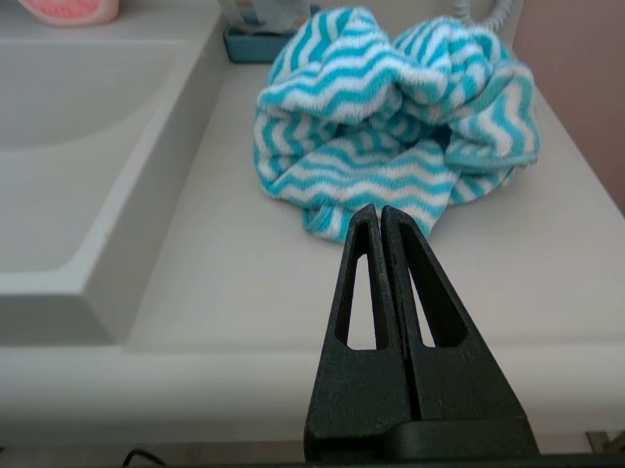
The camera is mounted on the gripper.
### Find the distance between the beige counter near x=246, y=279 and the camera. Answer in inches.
12.5 in

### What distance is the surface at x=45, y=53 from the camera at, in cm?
45.9 cm

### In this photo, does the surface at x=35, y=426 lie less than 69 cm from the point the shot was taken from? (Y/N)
Y

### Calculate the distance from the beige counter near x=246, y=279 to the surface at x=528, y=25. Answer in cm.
47.8 cm

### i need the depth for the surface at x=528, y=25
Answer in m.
0.503 m

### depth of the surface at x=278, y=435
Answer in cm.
27.9 cm

